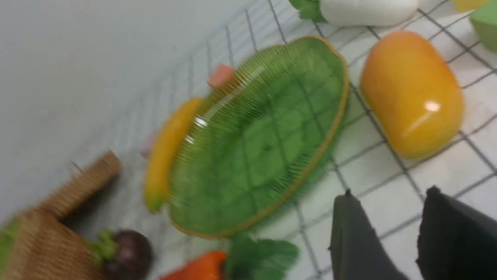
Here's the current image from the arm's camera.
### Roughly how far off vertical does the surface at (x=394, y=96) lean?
66°

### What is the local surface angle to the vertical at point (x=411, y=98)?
71°

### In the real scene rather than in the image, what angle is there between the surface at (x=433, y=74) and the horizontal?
39°

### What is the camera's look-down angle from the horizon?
32°

